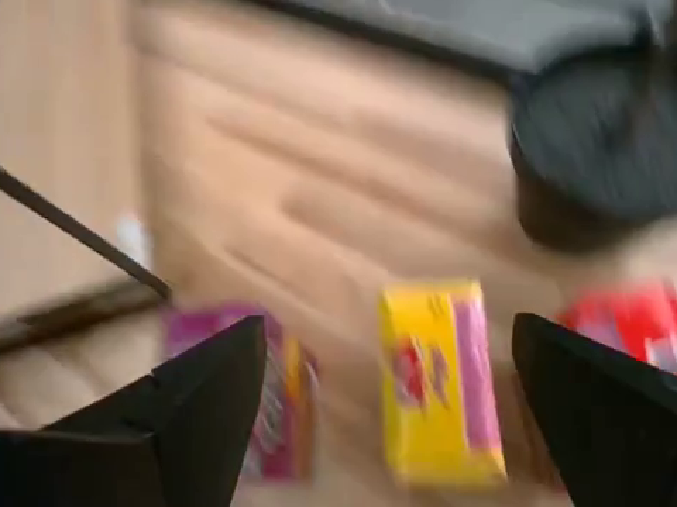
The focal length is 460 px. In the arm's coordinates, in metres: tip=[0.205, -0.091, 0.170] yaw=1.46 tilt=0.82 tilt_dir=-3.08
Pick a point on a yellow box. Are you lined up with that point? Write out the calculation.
Yellow box: pixel (440, 379)
Where the gripper would land, going straight down: (413, 378)
Gap right in the image ≈ 0.009 m
Gap up in the image ≈ 0.000 m
Image right, in the arm's axes = (cos(yaw), sin(yaw)) = (cos(1.46), sin(1.46)) = (0.111, 0.994)
Image up, in the arm's axes = (-sin(yaw), cos(yaw)) = (-0.994, 0.111)
Move = gap right × image right + gap up × image up = 0.009 × (0.111, 0.994) + 0.000 × (-0.994, 0.111) = (0.001, 0.009) m
Target = tip + move = (0.205, -0.091) + (0.001, 0.009) = (0.206, -0.082) m
Length of the move = √(0.001² + 0.009²) = 0.009 m
Lined up (within 0.02 m)? 0.009 < 0.02, so yes
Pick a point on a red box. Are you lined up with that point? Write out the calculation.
Red box: pixel (632, 327)
Where the gripper would land, going straight down: (413, 378)
Gap right in the image ≈ 0.080 m
Gap up in the image ≈ 0.018 m
Image right, in the arm's axes = (cos(yaw), sin(yaw)) = (cos(1.46), sin(1.46)) = (0.111, 0.994)
Image up, in the arm's axes = (-sin(yaw), cos(yaw)) = (-0.994, 0.111)
Move = gap right × image right + gap up × image up = 0.080 × (0.111, 0.994) + 0.018 × (-0.994, 0.111) = (-0.009, 0.082) m
Target = tip + move = (0.205, -0.091) + (-0.009, 0.082) = (0.196, -0.009) m
Length of the move = √((-0.009)² + 0.082²) = 0.082 m
Lined up (within 0.02 m)? 0.082 ≥ 0.02, so no
